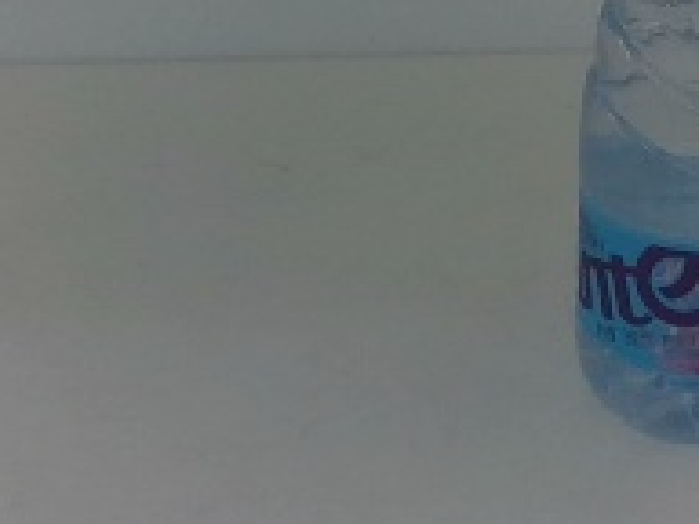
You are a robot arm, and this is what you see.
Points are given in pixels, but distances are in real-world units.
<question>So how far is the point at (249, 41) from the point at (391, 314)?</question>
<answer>Straight line: 8.0 in.</answer>
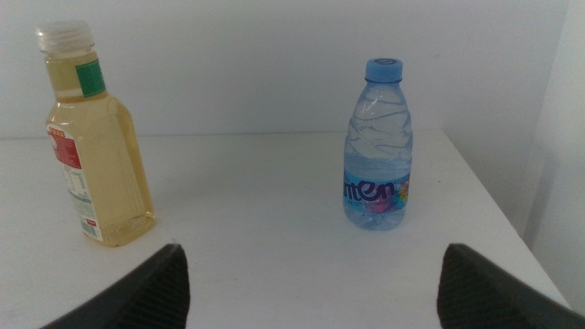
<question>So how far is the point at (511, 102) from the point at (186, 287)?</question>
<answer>Straight line: 24.3 in.</answer>
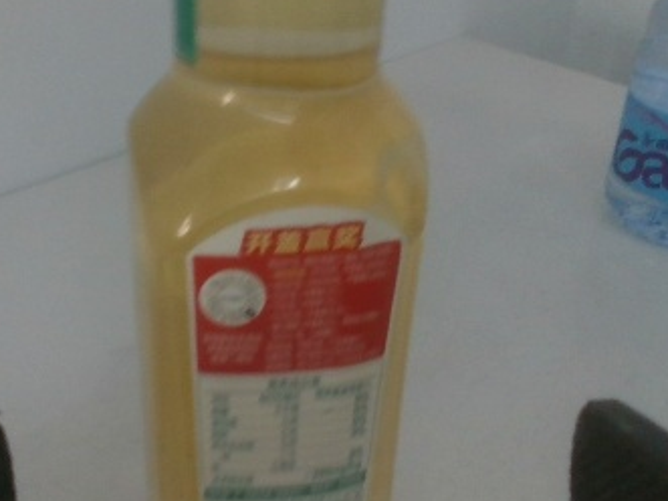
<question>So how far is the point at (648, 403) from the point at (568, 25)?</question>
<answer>Straight line: 19.0 in.</answer>
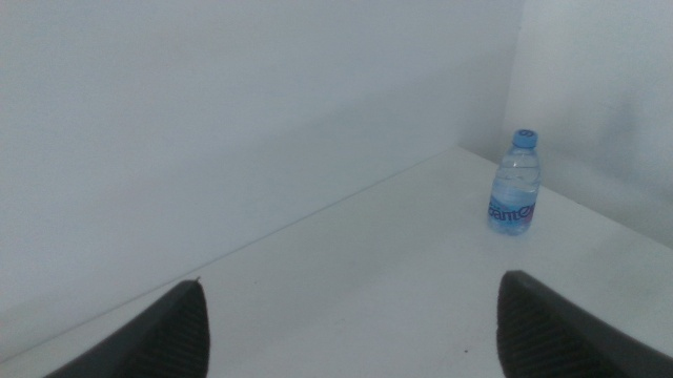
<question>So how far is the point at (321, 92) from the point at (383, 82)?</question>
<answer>Straight line: 4.9 in.</answer>
